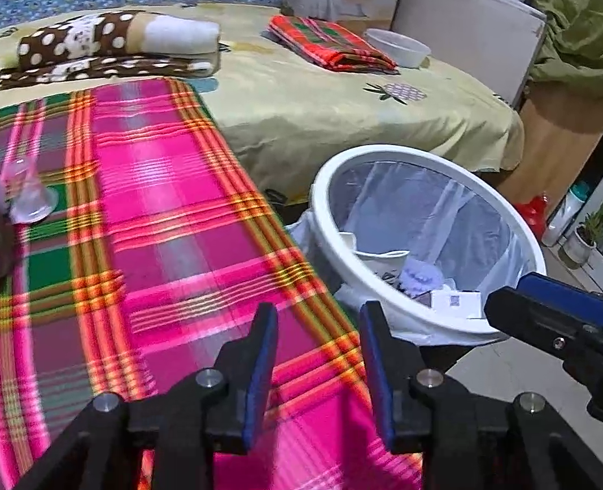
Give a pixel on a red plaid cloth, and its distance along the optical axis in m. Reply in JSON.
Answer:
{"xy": [330, 42], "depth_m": 0.837}

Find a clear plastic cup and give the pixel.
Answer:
(30, 194)

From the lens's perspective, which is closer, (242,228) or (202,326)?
(202,326)

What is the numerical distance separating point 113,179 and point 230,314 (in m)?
0.158

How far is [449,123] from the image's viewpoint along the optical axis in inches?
29.24

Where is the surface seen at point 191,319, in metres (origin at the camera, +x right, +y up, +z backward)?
(-0.064, -0.044, -0.193)

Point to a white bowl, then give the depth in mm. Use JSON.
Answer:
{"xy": [398, 48], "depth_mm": 951}

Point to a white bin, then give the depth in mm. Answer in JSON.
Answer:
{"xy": [425, 237], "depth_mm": 418}

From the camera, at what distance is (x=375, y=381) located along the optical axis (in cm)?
8.7

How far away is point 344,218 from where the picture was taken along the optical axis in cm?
39.9

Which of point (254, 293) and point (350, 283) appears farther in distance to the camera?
point (350, 283)

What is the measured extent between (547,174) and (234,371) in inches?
45.83

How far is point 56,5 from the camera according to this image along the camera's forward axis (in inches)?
31.45

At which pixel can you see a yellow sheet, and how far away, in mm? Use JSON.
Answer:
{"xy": [323, 98], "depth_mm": 633}

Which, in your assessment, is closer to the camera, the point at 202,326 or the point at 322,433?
the point at 322,433

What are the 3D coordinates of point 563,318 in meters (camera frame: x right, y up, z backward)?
(0.101, -0.030, -0.106)

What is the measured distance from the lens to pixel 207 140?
0.321 meters

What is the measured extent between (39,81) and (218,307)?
0.673m

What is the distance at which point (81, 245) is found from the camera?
0.683ft

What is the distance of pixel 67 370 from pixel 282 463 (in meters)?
0.123

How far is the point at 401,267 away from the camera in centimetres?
29.9

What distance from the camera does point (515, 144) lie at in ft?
2.883
